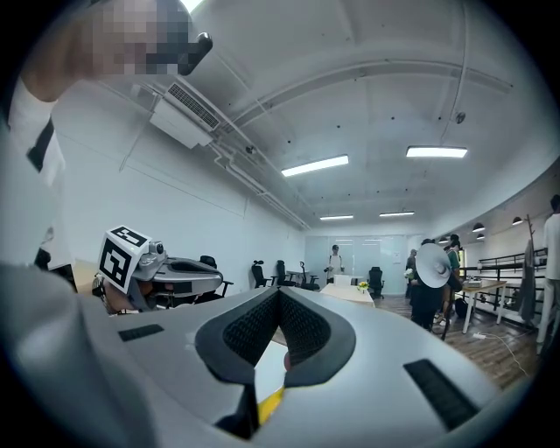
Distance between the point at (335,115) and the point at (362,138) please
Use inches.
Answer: around 33in
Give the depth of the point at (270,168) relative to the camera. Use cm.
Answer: around 349cm
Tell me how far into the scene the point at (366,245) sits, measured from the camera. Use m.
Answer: around 4.74m
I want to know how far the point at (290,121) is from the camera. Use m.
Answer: around 2.11m
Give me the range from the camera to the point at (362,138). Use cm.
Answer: around 220cm
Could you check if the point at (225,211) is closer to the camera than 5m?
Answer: yep
